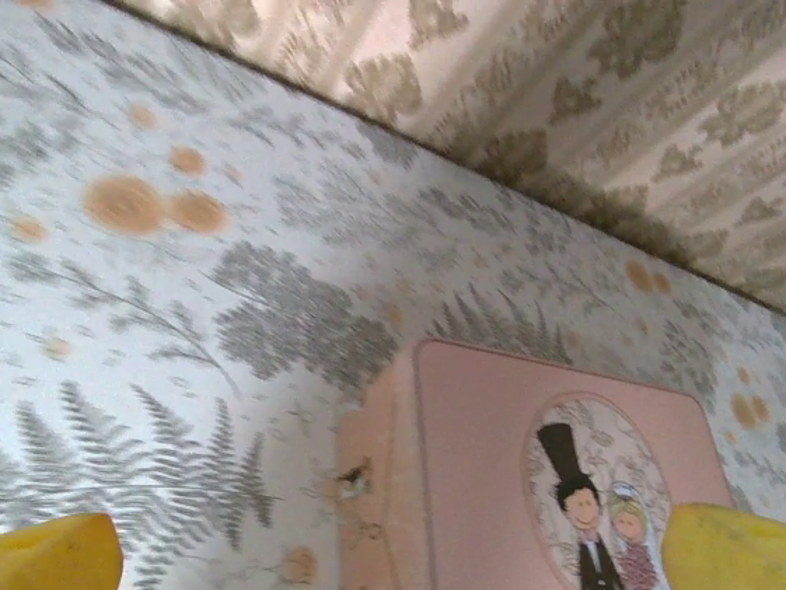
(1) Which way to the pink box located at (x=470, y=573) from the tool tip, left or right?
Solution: That's right.
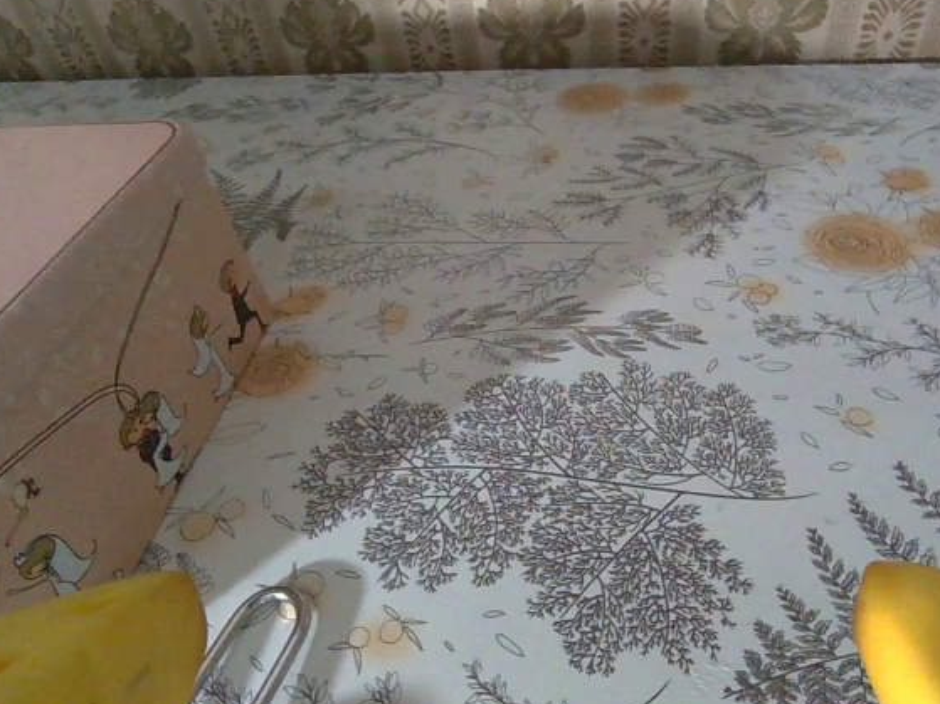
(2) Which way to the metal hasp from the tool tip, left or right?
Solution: That's left.
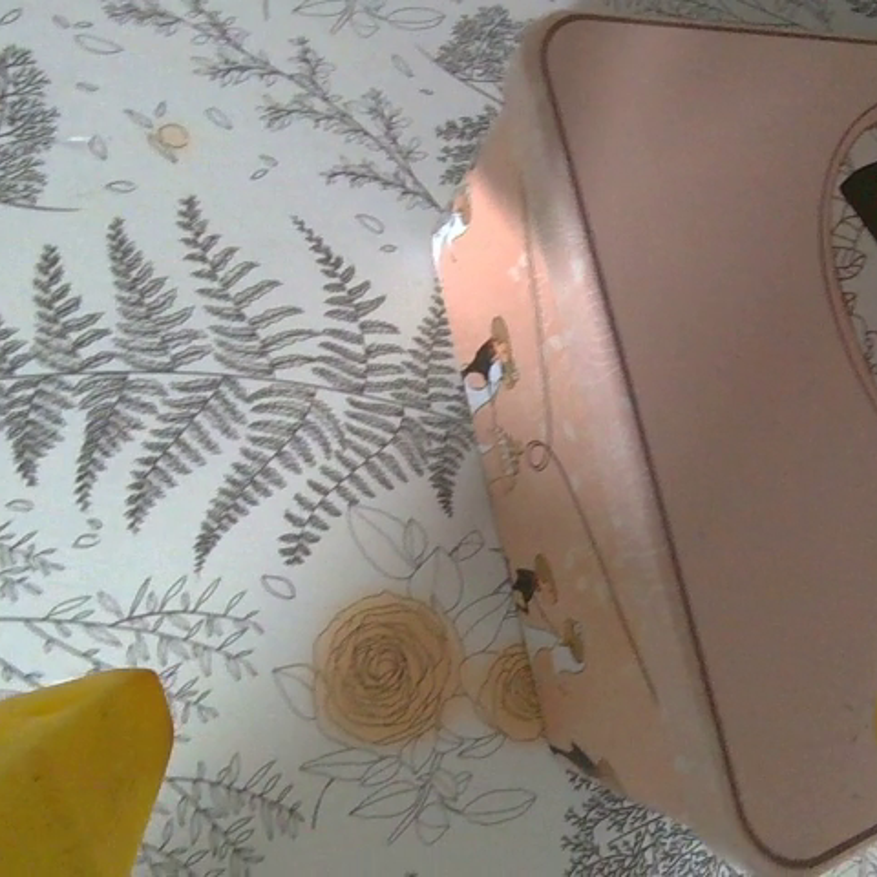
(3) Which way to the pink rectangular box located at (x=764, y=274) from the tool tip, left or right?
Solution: That's right.
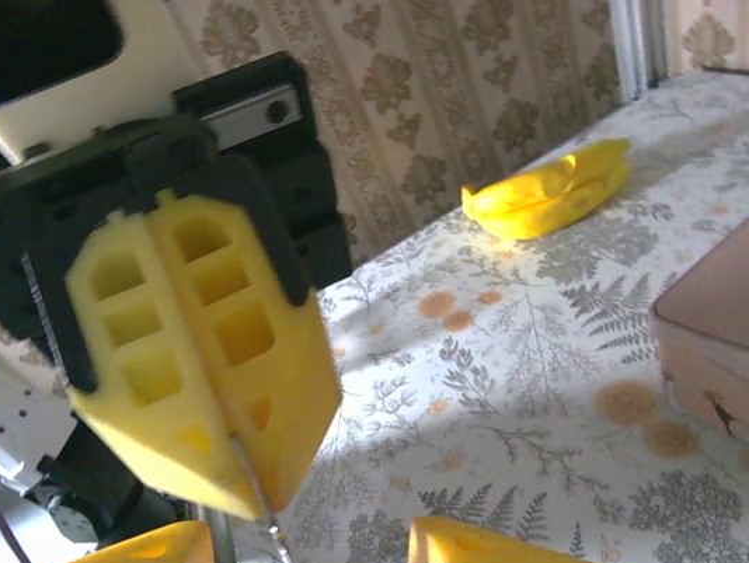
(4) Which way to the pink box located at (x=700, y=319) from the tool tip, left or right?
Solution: That's right.
